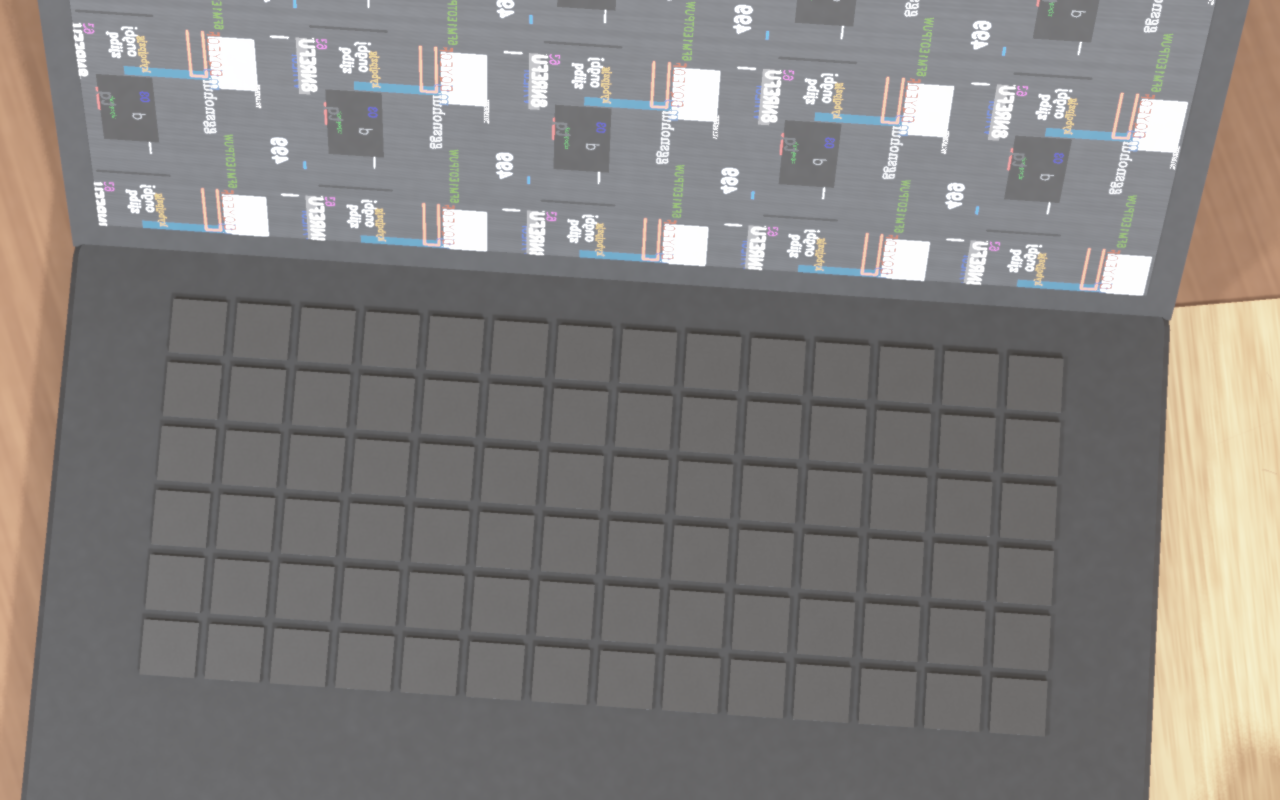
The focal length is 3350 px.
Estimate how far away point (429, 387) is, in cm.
98.4
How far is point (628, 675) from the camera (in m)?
0.971
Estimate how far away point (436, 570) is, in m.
0.977
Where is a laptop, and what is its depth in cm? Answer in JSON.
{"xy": [615, 396], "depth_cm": 98.5}
